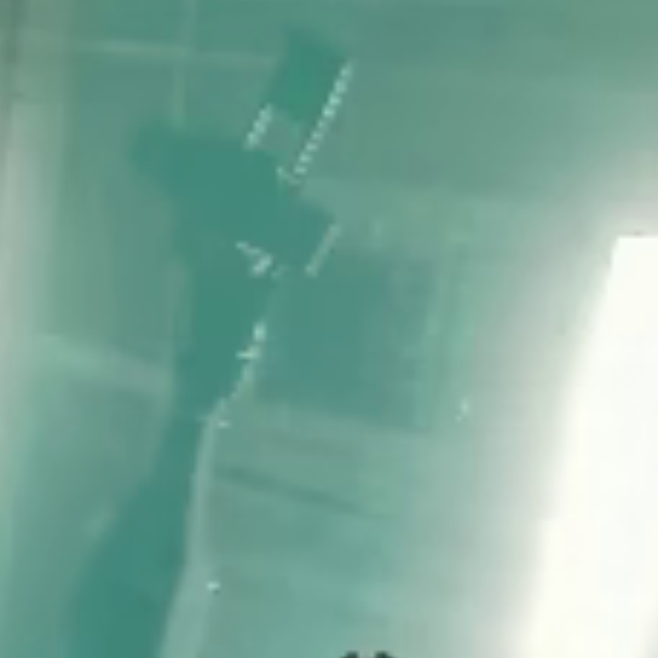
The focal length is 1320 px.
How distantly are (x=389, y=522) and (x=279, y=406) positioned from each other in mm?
65

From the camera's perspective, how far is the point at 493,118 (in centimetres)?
48.6

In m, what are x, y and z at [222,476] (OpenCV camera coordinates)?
(-0.044, 0.060, 0.538)

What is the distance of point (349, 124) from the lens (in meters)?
0.513

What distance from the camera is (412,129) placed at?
50.1 centimetres

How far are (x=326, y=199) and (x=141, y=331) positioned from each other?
0.333 ft

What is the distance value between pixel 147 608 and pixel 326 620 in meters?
0.088

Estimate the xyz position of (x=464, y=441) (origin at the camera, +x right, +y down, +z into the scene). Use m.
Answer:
(0.050, 0.041, 0.487)

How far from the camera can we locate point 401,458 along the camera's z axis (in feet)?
1.637

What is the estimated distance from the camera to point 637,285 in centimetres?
45.9

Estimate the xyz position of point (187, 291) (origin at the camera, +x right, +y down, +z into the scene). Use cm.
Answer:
(-5.8, -1.5, 54.8)

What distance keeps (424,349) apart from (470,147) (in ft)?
0.244

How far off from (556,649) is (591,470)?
0.216ft

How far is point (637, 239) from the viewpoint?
1.507ft

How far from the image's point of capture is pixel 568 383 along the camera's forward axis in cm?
46.8

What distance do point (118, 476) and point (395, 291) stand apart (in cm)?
15.2

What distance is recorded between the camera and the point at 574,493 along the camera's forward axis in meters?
0.465

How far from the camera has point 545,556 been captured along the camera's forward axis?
1.540 feet
